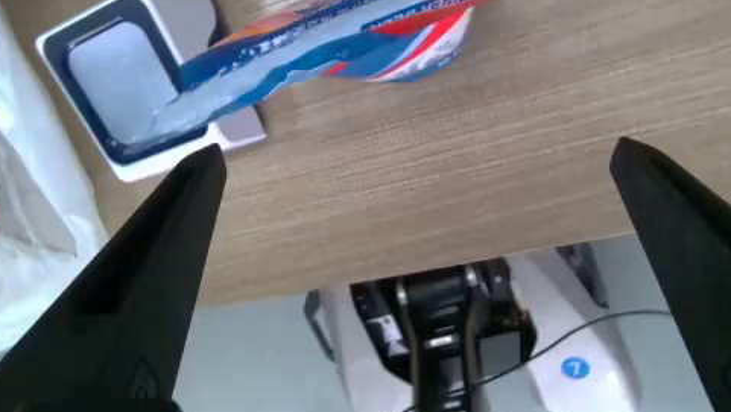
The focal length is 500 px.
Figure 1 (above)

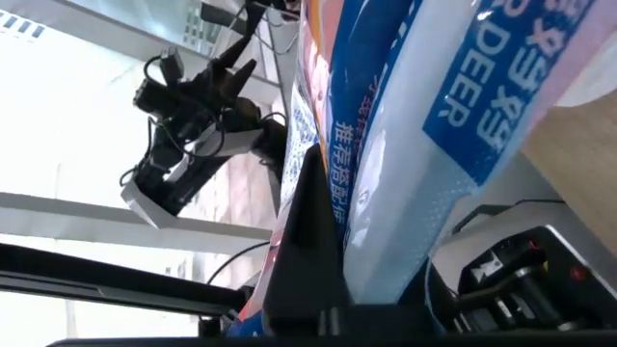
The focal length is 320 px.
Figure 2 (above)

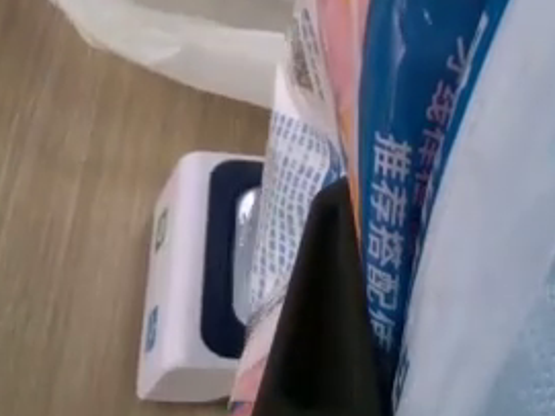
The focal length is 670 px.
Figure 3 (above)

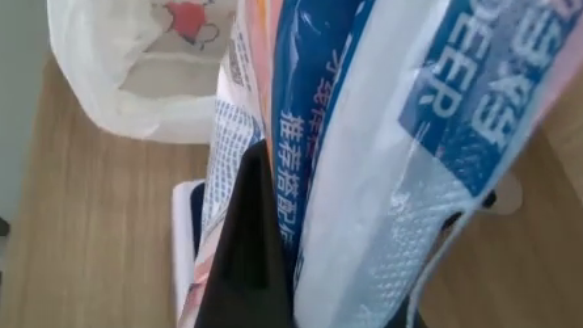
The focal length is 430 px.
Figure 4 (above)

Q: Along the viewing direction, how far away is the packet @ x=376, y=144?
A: around 6 cm
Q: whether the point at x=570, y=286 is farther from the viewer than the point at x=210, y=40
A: no
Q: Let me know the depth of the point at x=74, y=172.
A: around 30 cm
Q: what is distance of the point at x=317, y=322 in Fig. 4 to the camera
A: around 7 cm
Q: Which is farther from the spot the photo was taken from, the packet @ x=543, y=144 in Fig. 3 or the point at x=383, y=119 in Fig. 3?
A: the point at x=383, y=119 in Fig. 3
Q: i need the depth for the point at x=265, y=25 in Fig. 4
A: around 9 cm
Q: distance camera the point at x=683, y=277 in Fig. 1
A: around 10 cm
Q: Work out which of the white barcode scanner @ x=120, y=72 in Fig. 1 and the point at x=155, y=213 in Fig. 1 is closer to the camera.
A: the point at x=155, y=213 in Fig. 1
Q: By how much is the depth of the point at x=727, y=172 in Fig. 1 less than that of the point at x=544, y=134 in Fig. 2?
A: 12 cm
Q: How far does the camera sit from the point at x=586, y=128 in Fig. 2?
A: around 35 cm
